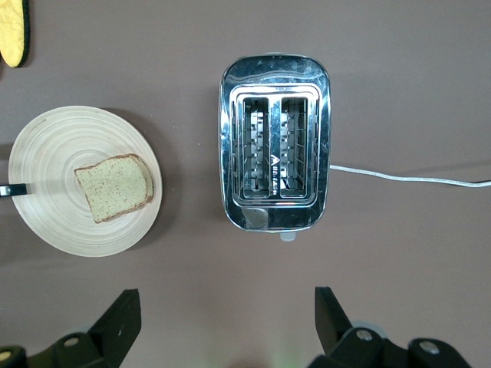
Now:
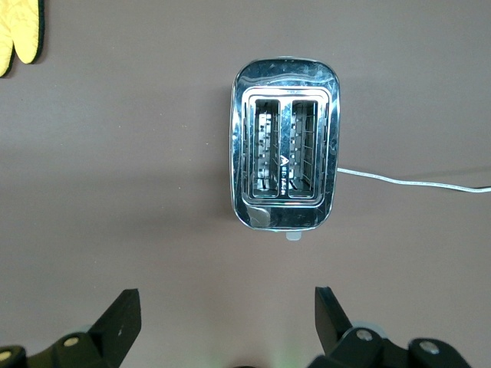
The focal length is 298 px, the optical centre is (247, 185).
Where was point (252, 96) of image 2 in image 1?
[239, 95]
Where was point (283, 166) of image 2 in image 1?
[274, 166]
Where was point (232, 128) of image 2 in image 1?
[221, 128]
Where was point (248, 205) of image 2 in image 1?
[239, 206]
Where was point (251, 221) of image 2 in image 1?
[244, 222]
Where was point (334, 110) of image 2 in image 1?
[325, 107]
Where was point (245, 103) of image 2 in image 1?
[233, 101]
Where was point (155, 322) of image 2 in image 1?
[152, 326]
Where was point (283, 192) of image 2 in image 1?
[275, 192]
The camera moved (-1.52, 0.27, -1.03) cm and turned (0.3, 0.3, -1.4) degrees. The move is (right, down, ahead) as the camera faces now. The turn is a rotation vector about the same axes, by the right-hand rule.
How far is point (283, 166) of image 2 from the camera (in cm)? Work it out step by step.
In image 1: (274, 166)
Lens distortion: small
With the camera's turn undone = (274, 166) rotated by (-0.3, -0.3, 1.4) degrees = (273, 168)
Shift in x = 273 − 283 = -10 px
Pixels from centre = 273 − 247 = 26 px
Depth = (focal length × move right − pixels from centre × move ahead) ÷ shift = (298 × (-1.52) − 26 × (-1.03)) ÷ (-10) = (-452.96 − (-26.78)) ÷ (-10) = -426.18 ÷ (-10) = 42.6 cm
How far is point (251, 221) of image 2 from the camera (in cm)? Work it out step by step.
In image 1: (244, 222)
Lens distortion: small
With the camera's turn undone = (244, 222) rotated by (-0.3, -0.3, 1.4) degrees = (242, 223)
Shift in x = 242 − 251 = -9 px, too small to triangulate
Estimated depth ≈ 44.6 cm
